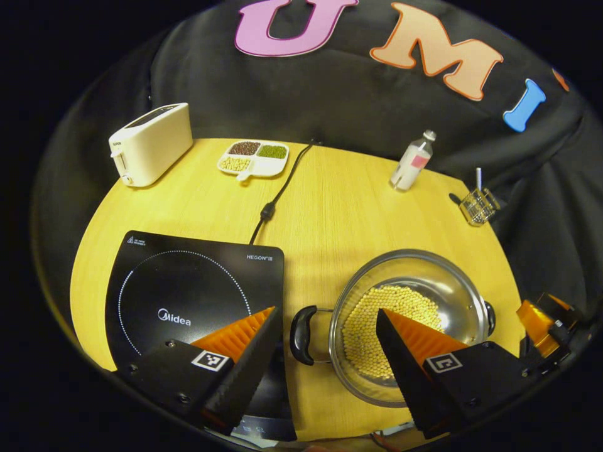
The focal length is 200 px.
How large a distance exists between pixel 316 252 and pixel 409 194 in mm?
321

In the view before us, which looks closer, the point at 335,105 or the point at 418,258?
the point at 418,258

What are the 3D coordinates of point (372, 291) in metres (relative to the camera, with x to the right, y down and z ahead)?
(0.099, 0.108, 0.262)

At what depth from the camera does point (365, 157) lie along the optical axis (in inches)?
21.65

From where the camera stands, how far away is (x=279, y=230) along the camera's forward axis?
346 mm

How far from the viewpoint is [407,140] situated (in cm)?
46.9

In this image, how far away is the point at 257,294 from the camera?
0.23 meters

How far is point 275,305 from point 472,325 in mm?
298

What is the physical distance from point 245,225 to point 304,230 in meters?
0.11

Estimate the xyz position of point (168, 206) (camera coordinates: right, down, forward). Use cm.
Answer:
(-27.5, -4.6, 34.6)

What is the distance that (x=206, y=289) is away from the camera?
0.22 meters

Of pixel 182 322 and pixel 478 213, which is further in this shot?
pixel 478 213

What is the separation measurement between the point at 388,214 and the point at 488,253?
0.33m

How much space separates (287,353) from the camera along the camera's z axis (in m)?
0.22

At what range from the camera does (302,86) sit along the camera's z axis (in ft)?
1.27

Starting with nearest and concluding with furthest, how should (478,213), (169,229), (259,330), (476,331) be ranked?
(259,330)
(476,331)
(169,229)
(478,213)

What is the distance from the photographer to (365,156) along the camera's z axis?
1.815 ft

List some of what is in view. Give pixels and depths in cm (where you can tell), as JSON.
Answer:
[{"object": "desk", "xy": [336, 207], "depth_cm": 39.8}, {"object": "toaster", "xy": [150, 144]}, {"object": "wire holder", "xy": [479, 206]}, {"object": "bottle", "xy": [411, 161], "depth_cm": 38.3}, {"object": "divided dish", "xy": [253, 157], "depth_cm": 45.4}]
